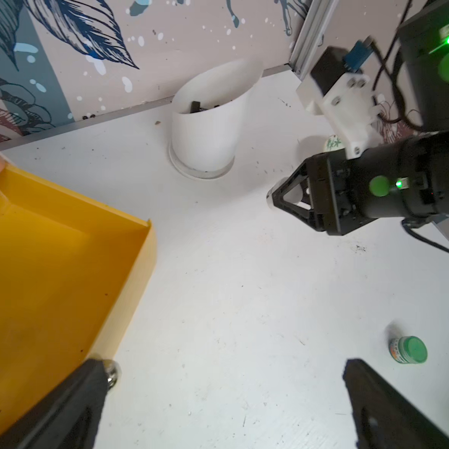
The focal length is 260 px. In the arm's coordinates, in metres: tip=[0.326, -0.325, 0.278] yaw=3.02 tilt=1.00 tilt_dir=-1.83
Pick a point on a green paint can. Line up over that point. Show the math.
Green paint can: at (408, 349)
Where the gripper would land: (184, 378)
Error right in the picture ≈ 0.306 m
Error up in the picture ≈ 0.030 m
Picture right, in the arm's axes = (cos(yaw), sin(yaw)) = (cos(3.02), sin(3.02)) = (-0.993, 0.121)
Picture up, in the arm's axes = (-sin(yaw), cos(yaw)) = (-0.121, -0.993)
Move = error right × picture right + error up × picture up = 0.306 × (-0.993, 0.121) + 0.030 × (-0.121, -0.993) = (-0.307, 0.007) m
New position = tip + move = (0.326, -0.325) + (-0.307, 0.007) = (0.019, -0.318) m
Distance to move = √((-0.307)² + 0.007²) = 0.307 m
Already lined up (within 0.02 m)? 0.307 ≥ 0.02, so no
